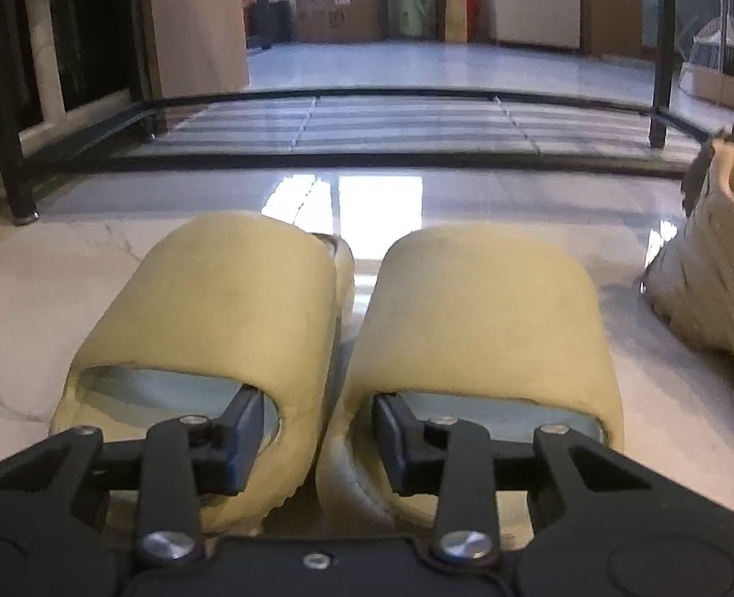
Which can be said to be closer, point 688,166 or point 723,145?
point 723,145

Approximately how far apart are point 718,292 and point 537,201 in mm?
232

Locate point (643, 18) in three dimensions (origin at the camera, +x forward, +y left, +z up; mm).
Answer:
(2110, -1511, 1445)

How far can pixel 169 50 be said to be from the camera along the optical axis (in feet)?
2.313

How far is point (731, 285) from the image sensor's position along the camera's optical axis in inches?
8.66

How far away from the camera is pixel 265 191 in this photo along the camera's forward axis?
467 millimetres

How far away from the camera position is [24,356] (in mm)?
251

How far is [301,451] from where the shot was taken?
0.133 m

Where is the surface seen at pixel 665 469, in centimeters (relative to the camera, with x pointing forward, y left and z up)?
(18.6, -13.2, -7.5)

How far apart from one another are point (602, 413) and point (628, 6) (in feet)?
9.297

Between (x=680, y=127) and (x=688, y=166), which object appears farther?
(x=680, y=127)

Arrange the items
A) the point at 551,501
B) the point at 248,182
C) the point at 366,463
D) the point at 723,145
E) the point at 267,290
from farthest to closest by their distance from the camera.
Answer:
the point at 248,182 → the point at 723,145 → the point at 267,290 → the point at 366,463 → the point at 551,501

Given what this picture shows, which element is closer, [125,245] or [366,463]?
[366,463]

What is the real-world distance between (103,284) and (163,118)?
1.593 feet

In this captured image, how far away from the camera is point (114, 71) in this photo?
628 mm

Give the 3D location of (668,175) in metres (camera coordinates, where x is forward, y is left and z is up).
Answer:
(0.370, -0.261, 0.101)

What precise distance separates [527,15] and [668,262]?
8.385 feet

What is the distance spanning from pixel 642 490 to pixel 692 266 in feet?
0.803

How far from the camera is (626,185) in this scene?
49.1 cm

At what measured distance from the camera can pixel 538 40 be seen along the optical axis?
2.333 metres

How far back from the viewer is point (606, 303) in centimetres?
29.8

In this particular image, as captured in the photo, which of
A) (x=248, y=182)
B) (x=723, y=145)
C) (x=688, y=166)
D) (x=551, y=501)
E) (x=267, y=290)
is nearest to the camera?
(x=551, y=501)

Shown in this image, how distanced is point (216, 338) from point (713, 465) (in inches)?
8.56
